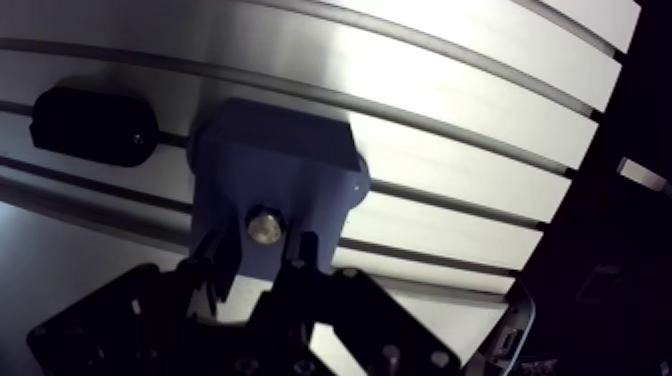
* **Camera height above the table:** 227 millimetres
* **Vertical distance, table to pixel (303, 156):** 67 millimetres
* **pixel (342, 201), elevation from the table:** 70 millimetres
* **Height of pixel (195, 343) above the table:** 164 millimetres
